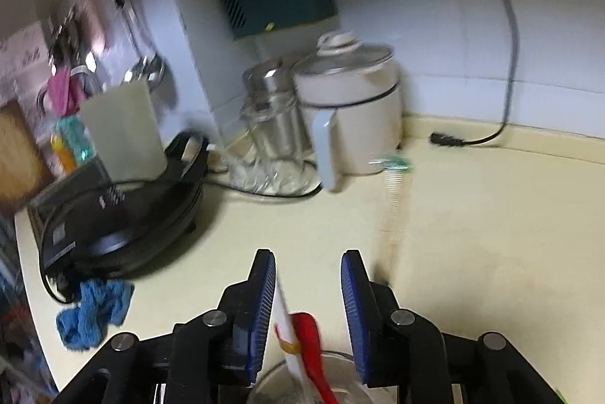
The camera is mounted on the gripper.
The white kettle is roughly 6 inches across.
